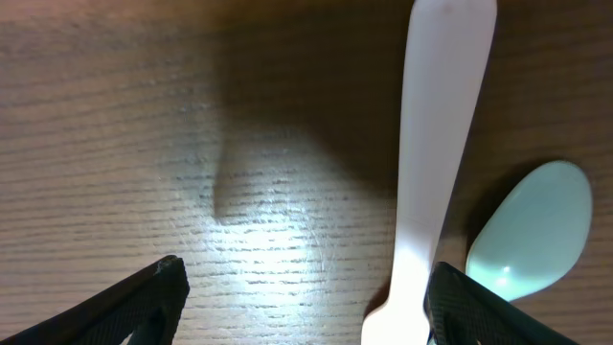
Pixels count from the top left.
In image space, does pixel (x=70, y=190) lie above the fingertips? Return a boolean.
true

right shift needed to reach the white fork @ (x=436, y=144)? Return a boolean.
true

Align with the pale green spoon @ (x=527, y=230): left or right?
right

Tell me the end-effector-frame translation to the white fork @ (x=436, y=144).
right 4.1 cm / up 3.9 cm / forward 2.0 cm

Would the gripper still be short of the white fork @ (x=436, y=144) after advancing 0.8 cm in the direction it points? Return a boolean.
true

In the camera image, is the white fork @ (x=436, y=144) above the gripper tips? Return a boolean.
true

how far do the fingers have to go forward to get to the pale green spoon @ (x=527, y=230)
1.3 cm

